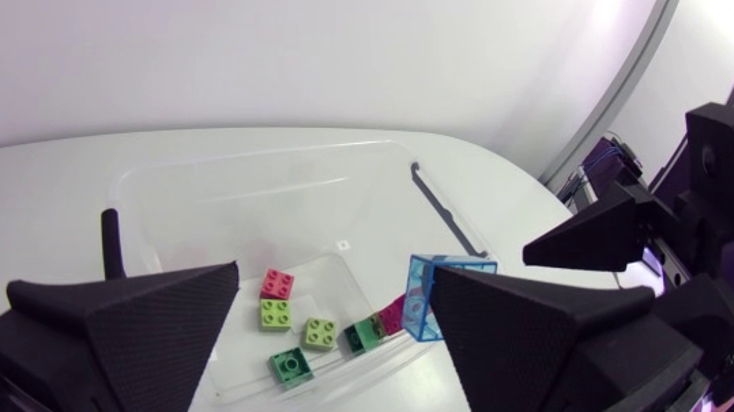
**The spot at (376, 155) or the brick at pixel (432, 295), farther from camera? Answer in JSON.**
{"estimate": "spot at (376, 155)"}

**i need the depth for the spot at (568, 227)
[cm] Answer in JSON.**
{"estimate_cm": 14.8}

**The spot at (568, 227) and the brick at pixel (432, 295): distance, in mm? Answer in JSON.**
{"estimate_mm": 104}

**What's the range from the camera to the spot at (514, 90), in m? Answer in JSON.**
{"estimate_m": 0.802}

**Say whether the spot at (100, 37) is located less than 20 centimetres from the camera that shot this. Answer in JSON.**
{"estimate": false}

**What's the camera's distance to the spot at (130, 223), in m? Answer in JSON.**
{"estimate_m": 0.170}

